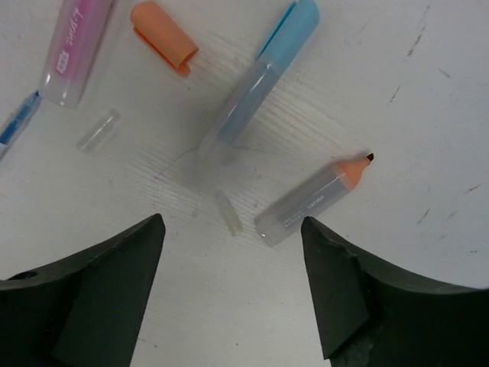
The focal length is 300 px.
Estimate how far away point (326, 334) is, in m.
0.11
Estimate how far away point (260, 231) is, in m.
0.24
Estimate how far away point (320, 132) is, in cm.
22.1
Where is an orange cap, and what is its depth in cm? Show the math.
Pixel: (155, 26)
Edge pixels: (153, 48), (177, 24)
Apparent span = √((177 - 153)² + (48 - 24)²) = 34 px
Real span ≈ 2.1 cm
Depth = focal length × real span / apparent span = 300 × 2.1 / 34 = 18.5 cm
